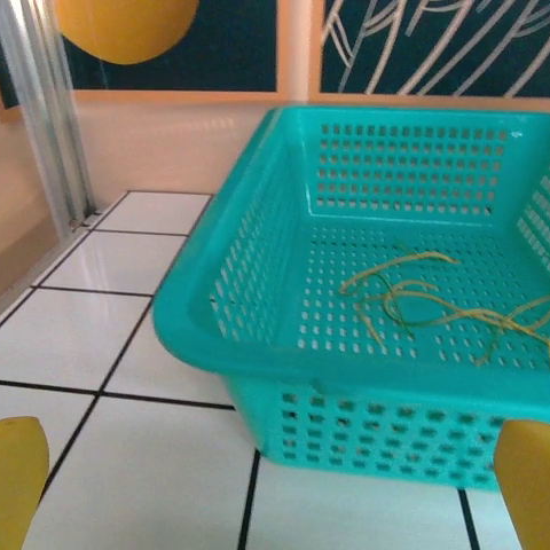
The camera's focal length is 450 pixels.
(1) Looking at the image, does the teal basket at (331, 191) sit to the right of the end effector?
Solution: Yes
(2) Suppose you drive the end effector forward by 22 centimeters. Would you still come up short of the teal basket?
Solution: Yes
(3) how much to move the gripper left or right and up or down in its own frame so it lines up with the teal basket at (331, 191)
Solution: 6.4 centimeters to the right, then 4.9 centimeters down
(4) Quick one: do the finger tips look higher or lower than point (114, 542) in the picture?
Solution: Higher
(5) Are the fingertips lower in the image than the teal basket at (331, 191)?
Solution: Yes
